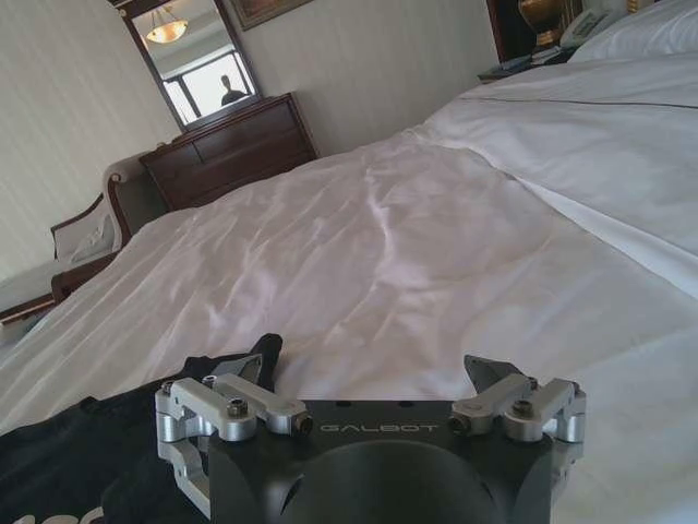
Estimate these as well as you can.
### Depth of the spot at (296, 161) from the viewer?
119.0 inches

### depth of the spot at (613, 216)
17.6 inches

### From the camera's point of view, is the spot at (192, 320) more than 10 inches away? Answer yes or no.
Yes

### In this picture, how far from the camera is the spot at (681, 252)?
13.9 inches

